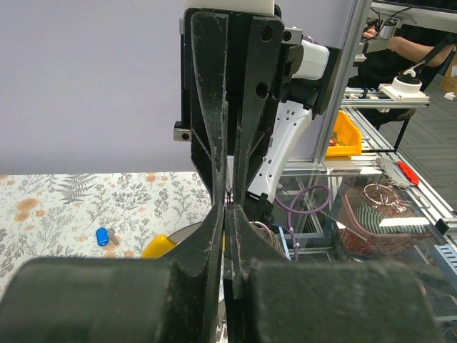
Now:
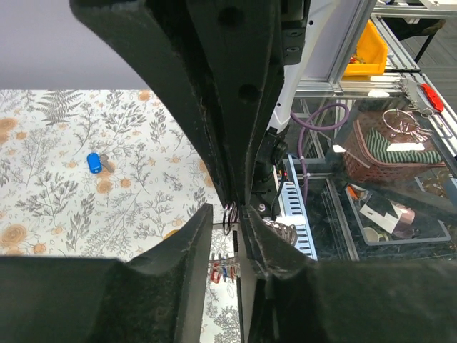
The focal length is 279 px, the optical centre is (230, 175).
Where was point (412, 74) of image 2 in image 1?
[388, 153]
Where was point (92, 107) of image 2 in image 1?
[105, 188]
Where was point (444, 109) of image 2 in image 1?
[420, 183]
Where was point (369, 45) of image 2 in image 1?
[346, 131]
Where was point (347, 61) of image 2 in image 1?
[327, 143]
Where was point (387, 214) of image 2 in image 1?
hidden
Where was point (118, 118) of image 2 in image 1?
[126, 197]
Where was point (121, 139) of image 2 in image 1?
[127, 215]
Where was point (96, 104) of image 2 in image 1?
[108, 185]
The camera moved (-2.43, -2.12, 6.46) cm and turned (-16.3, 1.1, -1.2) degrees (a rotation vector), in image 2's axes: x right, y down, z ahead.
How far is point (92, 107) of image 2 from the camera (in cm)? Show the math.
Same point in image 1: (105, 188)
Lens distortion: small
With the camera's turn undone = (105, 188) rotated by (16.3, -1.1, 1.2) degrees = (95, 104)
Parallax in x = 95 - 92 = 3 px, too small to triangulate
Depth by eye ~ 63.9 cm
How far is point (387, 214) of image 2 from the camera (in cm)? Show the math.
Same point in image 1: hidden, so can't triangulate
Depth by eye ~ 52.7 cm
